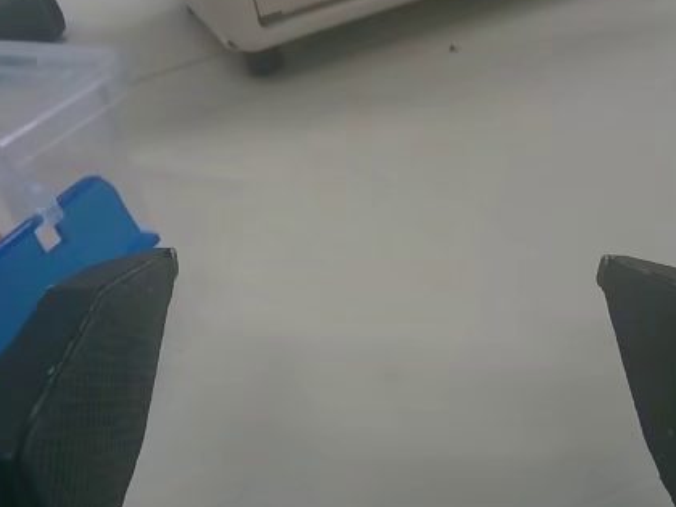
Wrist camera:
**From this vantage point, how far off is the spot at <145, 388>?
A) 0.088 m
B) 0.132 m**
A

**What is the distance between the camera and the spot at <61, 364>?
A) 0.065 m
B) 0.098 m
C) 0.043 m**
A

**Is the spot at <16, 36> farther from the camera than the spot at <102, 375>?
A) Yes
B) No**
A

**depth check: the spot at <284, 443> vs the spot at <107, 427>, which is farther
A) the spot at <107, 427>
B) the spot at <284, 443>**
B

**Give the depth of the spot at <115, 445> relative to the camera.
A) 0.076 m
B) 0.036 m
C) 0.017 m**
A

